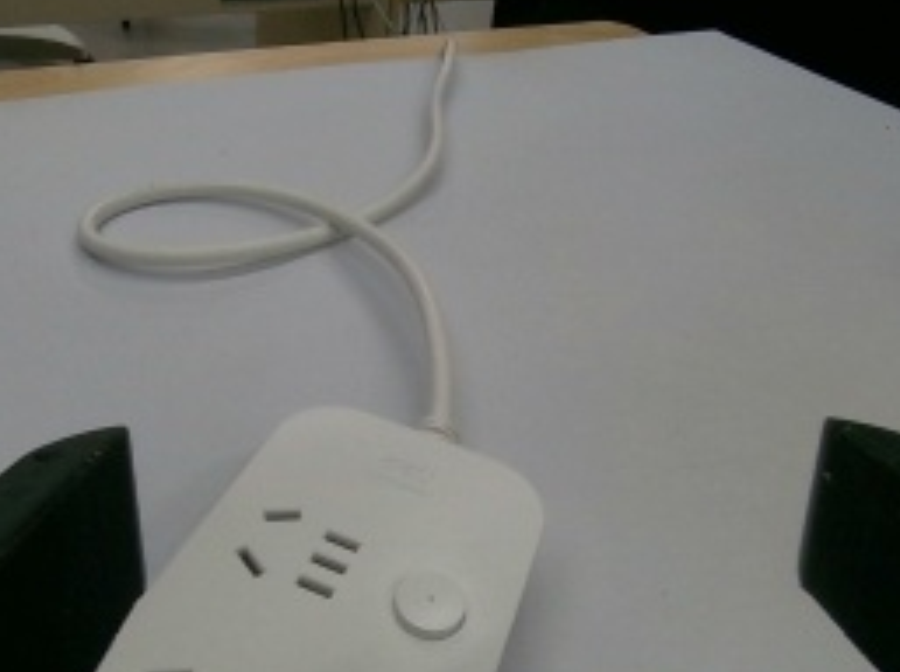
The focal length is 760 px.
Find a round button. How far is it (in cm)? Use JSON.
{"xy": [425, 596], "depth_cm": 14.9}
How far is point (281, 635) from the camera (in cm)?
14.1
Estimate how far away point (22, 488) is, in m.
0.081
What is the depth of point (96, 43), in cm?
175.2
